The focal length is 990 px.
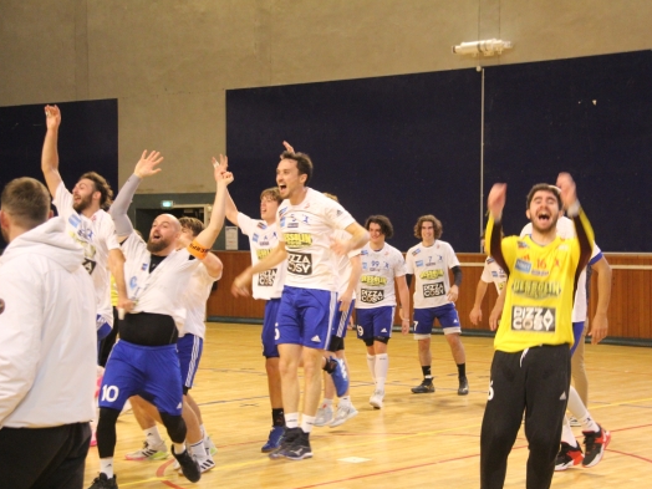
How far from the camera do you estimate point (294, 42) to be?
2133cm

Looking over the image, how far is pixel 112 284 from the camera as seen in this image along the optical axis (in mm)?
9840

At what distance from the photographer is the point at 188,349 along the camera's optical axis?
731 cm

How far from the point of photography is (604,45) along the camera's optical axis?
17.6 meters

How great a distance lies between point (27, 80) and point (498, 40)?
12.8 m

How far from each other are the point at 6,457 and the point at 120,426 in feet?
19.3

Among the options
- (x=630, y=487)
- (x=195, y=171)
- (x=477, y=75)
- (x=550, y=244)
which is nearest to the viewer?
(x=550, y=244)

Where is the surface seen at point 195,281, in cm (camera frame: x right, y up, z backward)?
(-93, -27, -704)

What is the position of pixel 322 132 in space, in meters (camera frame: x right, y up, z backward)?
(-0.07, 2.39, -21.08)

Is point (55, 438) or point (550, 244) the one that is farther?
point (550, 244)

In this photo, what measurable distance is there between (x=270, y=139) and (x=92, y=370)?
18.2 m

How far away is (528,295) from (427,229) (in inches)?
258

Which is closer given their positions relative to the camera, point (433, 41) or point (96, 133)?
point (433, 41)

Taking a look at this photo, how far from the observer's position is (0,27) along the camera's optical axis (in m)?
25.6

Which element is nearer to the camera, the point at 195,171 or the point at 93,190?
the point at 93,190

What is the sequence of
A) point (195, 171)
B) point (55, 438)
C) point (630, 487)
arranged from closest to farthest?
point (55, 438) < point (630, 487) < point (195, 171)

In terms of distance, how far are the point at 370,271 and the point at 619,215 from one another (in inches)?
318

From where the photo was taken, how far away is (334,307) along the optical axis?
309 inches

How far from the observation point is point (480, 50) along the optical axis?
18691mm

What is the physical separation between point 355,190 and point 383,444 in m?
12.8

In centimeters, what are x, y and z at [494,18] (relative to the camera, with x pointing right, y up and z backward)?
(320, 430, -1872)

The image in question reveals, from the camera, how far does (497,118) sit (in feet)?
61.7

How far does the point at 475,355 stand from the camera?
51.8 feet
